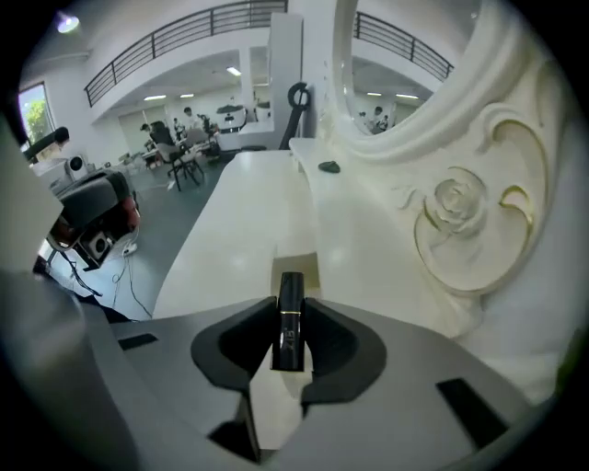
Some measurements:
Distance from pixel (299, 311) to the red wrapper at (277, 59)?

No red wrapper in view

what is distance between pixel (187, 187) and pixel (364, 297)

About 2.782 m

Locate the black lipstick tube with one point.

(289, 308)

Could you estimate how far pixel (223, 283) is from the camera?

About 0.219 m

